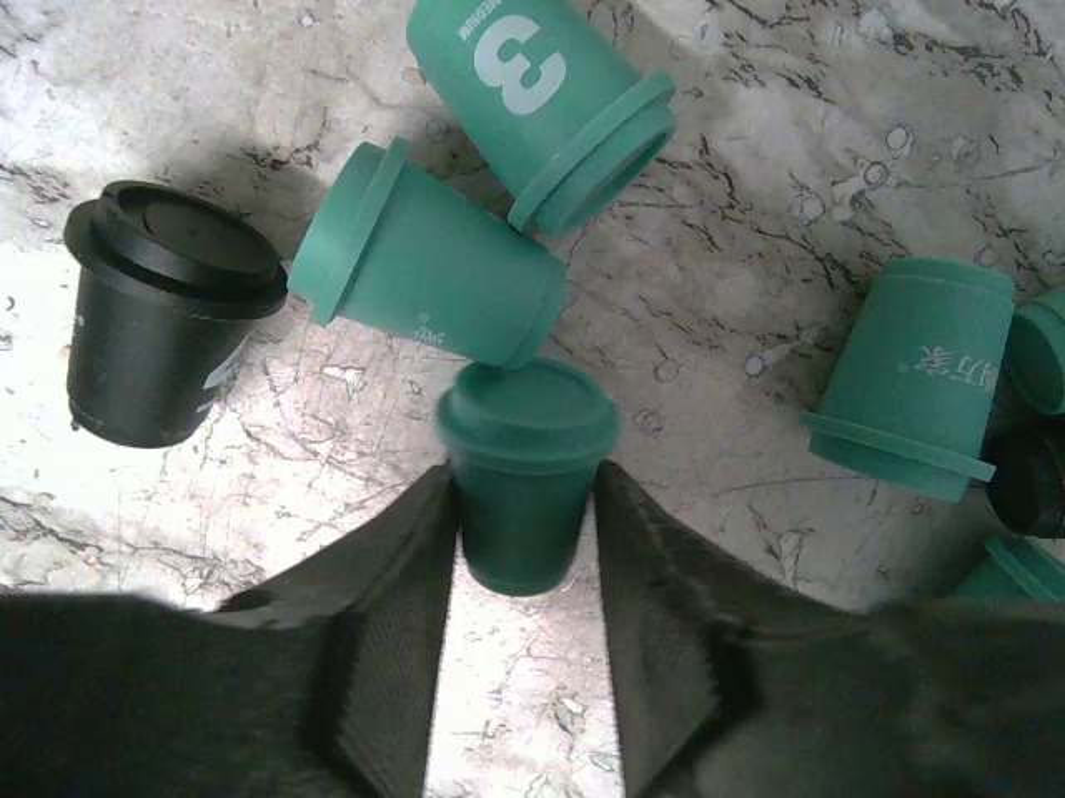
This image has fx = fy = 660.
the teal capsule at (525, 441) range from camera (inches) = 4.7
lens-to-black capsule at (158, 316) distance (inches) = 4.2
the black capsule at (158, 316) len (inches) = 1.9
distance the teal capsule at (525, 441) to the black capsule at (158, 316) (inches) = 2.6
